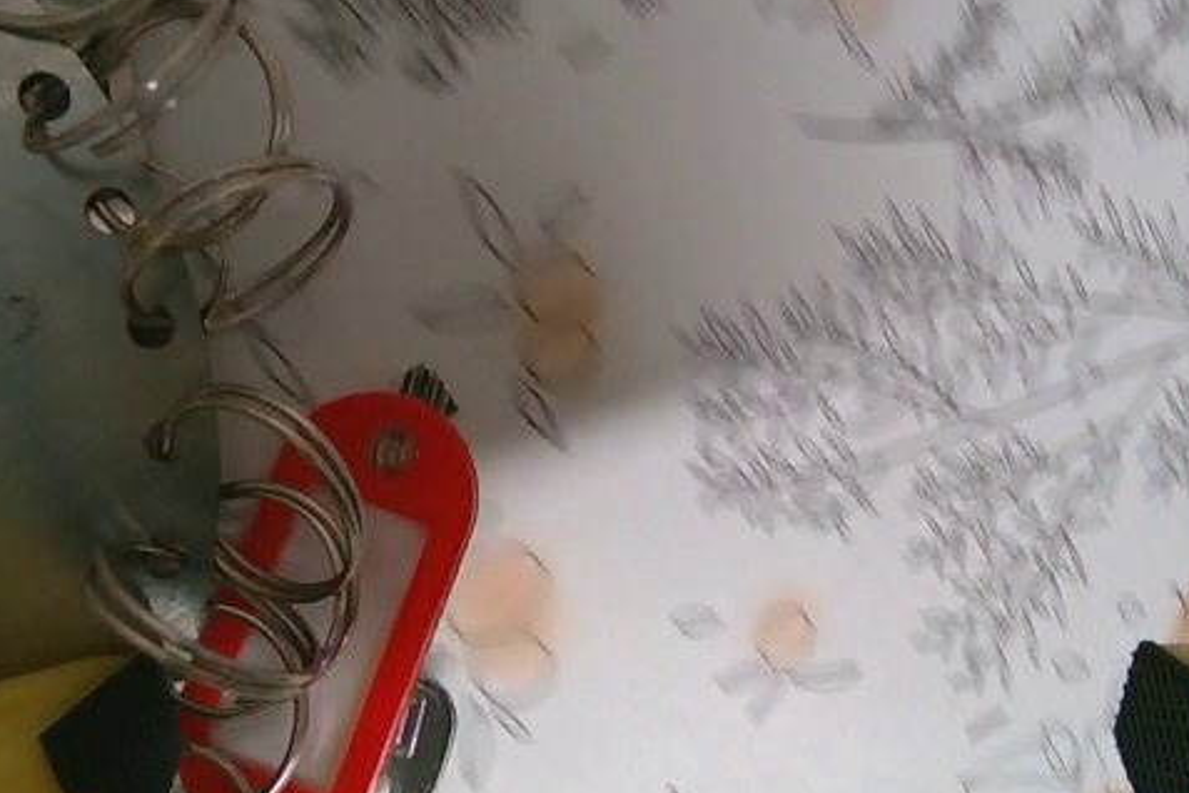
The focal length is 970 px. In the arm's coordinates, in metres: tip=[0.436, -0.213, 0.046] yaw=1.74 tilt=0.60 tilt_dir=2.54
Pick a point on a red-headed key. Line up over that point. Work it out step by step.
Red-headed key: pixel (327, 602)
Where the gripper would land: (546, 616)
Offset right in the picture ≈ -0.027 m
Offset up in the picture ≈ 0.008 m
Picture right, in the arm's axes = (cos(yaw), sin(yaw)) = (cos(1.74), sin(1.74)) = (-0.168, 0.986)
Picture up, in the arm's axes = (-sin(yaw), cos(yaw)) = (-0.986, -0.168)
Move = offset right × picture right + offset up × picture up = -0.027 × (-0.168, 0.986) + 0.008 × (-0.986, -0.168) = (-0.003, -0.028) m
Goal = tip + move = (0.436, -0.213) + (-0.003, -0.028) = (0.433, -0.241) m
Distance to move = √((-0.003)² + (-0.028)²) = 0.028 m
Lined up already (within 0.02 m)? 0.028 ≥ 0.02, so no
